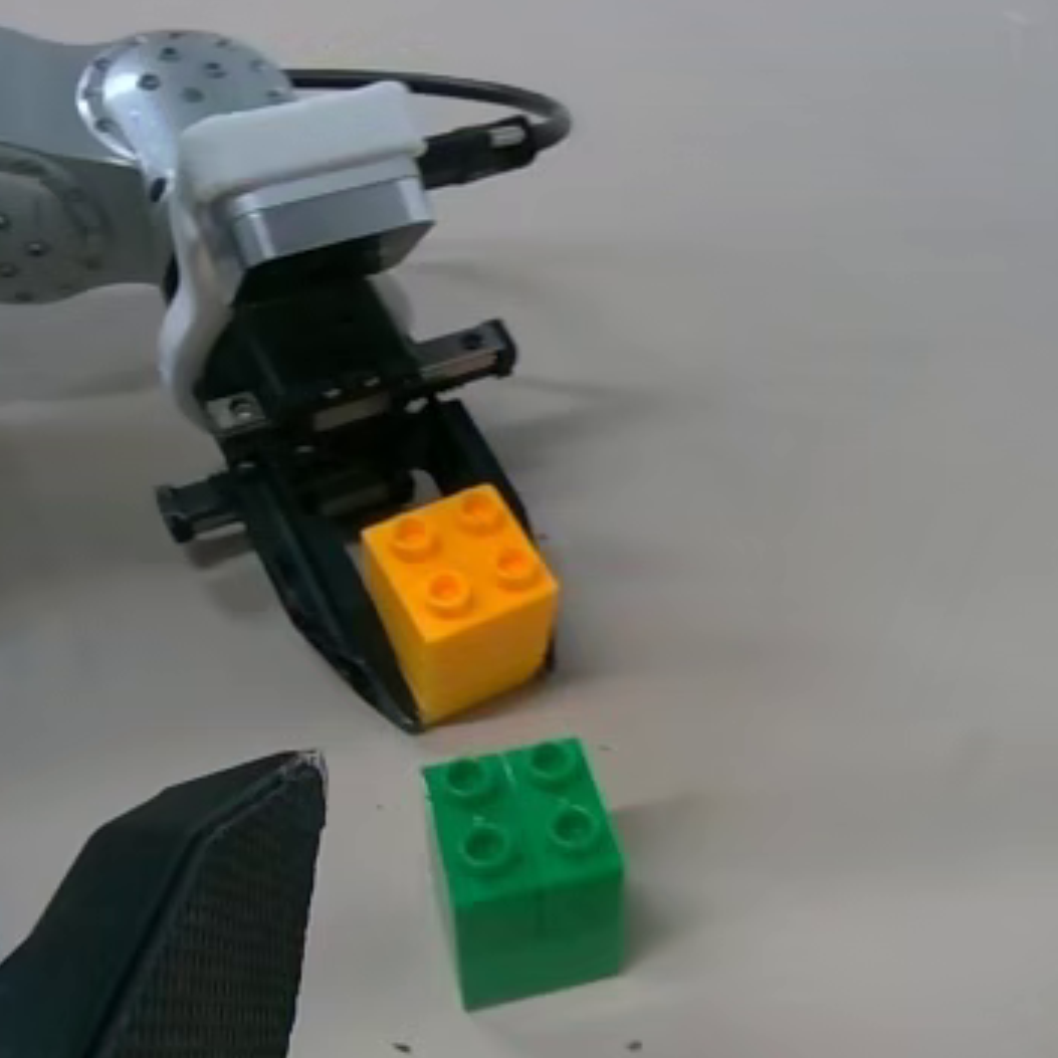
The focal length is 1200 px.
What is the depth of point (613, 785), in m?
0.259
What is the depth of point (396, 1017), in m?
0.220
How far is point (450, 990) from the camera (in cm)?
22.4
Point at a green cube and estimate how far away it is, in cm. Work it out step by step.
Location: (519, 824)
Endpoints: (507, 752), (554, 986)
Apparent size = √((554 - 507)² + (986 - 752)²) = 239 px
Real size ≈ 4.4 cm
Distance from the camera = focal length · real size / apparent size = 1200 · 4.4 / 239 = 22.1 cm
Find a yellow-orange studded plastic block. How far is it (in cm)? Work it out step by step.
Location: (459, 583)
Endpoints: (429, 505), (506, 692)
Apparent size = √((506 - 429)² + (692 - 505)²) = 202 px
Real size ≈ 4.5 cm
Distance from the camera = focal length · real size / apparent size = 1200 · 4.5 / 202 = 26.7 cm
